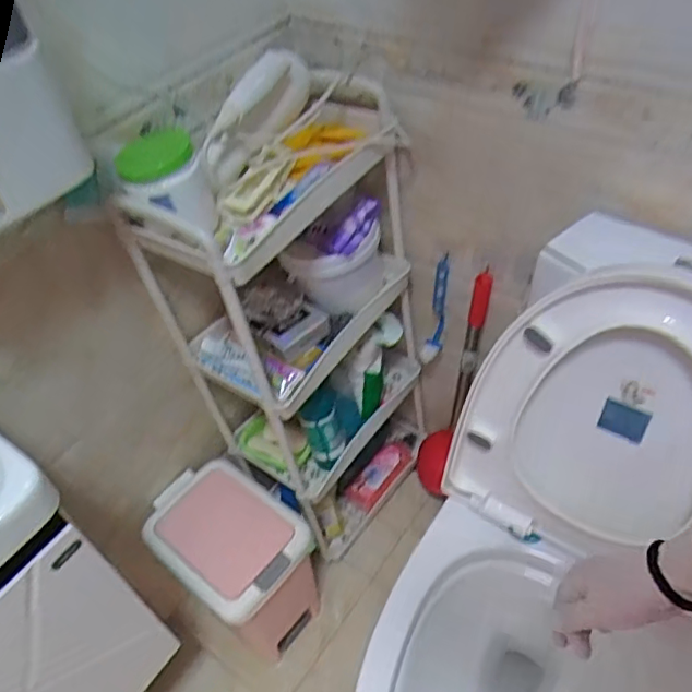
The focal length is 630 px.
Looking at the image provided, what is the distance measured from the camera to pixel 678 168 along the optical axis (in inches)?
28.13

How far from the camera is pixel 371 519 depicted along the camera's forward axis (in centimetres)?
140.2

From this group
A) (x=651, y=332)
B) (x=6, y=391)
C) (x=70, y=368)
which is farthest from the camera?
(x=70, y=368)

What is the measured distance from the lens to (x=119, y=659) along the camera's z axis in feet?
2.748

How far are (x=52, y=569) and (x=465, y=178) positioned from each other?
2.353 feet

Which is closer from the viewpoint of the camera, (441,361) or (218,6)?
(218,6)

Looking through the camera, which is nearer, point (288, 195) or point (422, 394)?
point (288, 195)

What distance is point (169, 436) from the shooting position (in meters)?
1.033

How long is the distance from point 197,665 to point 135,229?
34.42 inches

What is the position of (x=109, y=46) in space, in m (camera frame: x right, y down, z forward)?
(-0.372, -0.472, 0.988)

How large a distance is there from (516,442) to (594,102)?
43.0cm

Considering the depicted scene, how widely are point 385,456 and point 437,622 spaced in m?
0.423

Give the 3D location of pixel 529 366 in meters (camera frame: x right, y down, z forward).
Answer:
(0.224, 0.025, 0.765)

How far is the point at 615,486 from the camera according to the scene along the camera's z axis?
2.663ft

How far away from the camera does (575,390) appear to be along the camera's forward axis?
767mm

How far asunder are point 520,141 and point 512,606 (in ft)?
2.422

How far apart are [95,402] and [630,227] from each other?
74.8cm

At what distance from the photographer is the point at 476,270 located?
1.025 metres

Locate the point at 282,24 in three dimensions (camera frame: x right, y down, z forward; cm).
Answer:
(-8.9, -45.0, 87.9)

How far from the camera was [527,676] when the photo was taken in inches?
38.90

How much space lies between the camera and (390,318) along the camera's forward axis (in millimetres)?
1083

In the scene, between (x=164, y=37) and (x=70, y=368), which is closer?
(x=70, y=368)

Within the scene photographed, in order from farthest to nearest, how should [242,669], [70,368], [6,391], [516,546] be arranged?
[242,669] > [516,546] > [70,368] > [6,391]
